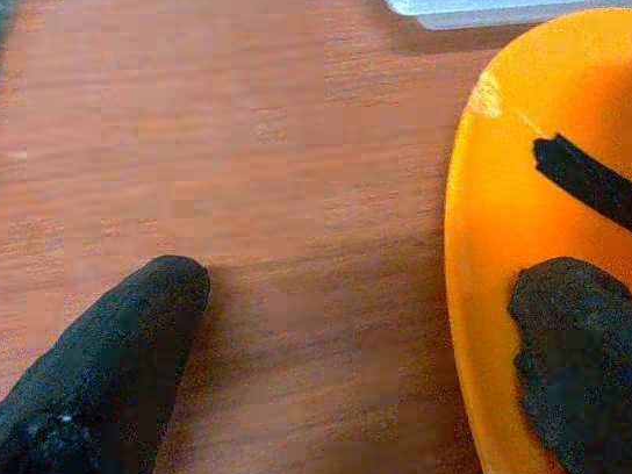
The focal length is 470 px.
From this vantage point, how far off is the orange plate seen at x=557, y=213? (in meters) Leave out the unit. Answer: 0.114
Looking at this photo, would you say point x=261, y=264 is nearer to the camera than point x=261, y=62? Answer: Yes
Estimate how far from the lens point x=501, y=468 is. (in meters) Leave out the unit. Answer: 0.080
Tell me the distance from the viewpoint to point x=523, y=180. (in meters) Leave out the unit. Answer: 0.116
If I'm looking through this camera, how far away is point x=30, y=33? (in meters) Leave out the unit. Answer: 0.168
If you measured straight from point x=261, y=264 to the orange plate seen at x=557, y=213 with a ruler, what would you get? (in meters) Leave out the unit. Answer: 0.074
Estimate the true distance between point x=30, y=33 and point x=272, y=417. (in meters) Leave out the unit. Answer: 0.162
